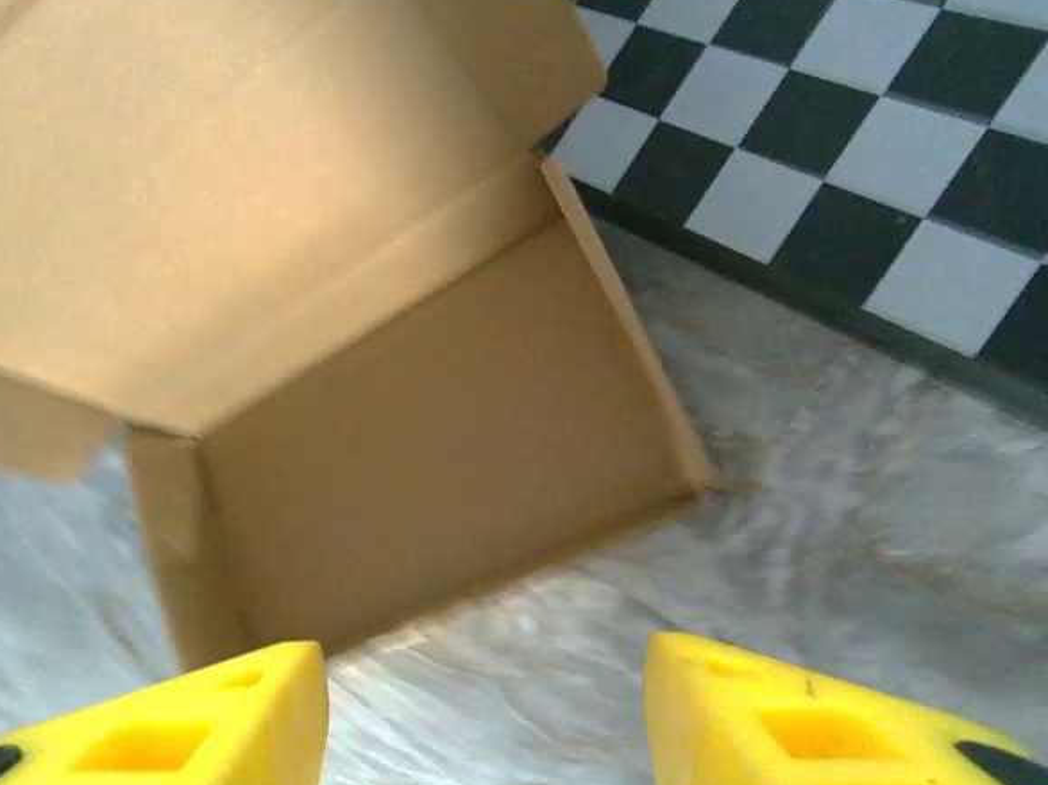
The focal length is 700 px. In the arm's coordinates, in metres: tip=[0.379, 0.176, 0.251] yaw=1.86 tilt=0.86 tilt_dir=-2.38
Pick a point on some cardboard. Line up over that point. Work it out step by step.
Cardboard: at (244, 219)
Where the gripper would land: (744, 631)
Error right in the picture ≈ -0.154 m
Error up in the picture ≈ 0.165 m
Picture right, in the arm's axes = (cos(yaw), sin(yaw)) = (cos(1.86), sin(1.86)) = (-0.285, 0.958)
Picture up, in the arm's axes = (-sin(yaw), cos(yaw)) = (-0.958, -0.285)
Move = error right · picture right + error up · picture up = -0.154 · (-0.285, 0.958) + 0.165 · (-0.958, -0.285) = (-0.114, -0.195) m
New position = tip + move = (0.379, 0.176) + (-0.114, -0.195) = (0.265, -0.019) m
Length of the move = √((-0.114)² + (-0.195)²) = 0.226 m
Lined up already (within 0.02 m)? 0.226 ≥ 0.02, so no
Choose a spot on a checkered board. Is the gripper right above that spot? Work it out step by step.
Checkered board: at (843, 129)
Where the gripper would land: (744, 631)
Error right in the picture ≈ 0.067 m
Error up in the picture ≈ 0.192 m
Picture right, in the arm's axes = (cos(yaw), sin(yaw)) = (cos(1.86), sin(1.86)) = (-0.285, 0.958)
Picture up, in the arm's axes = (-sin(yaw), cos(yaw)) = (-0.958, -0.285)
Move = error right · picture right + error up · picture up = 0.067 · (-0.285, 0.958) + 0.192 · (-0.958, -0.285) = (-0.203, 0.009) m
New position = tip + move = (0.379, 0.176) + (-0.203, 0.009) = (0.176, 0.185) m
Length of the move = √((-0.203)² + 0.009²) = 0.203 m
Lined up (within 0.02 m)? 0.203 ≥ 0.02, so no
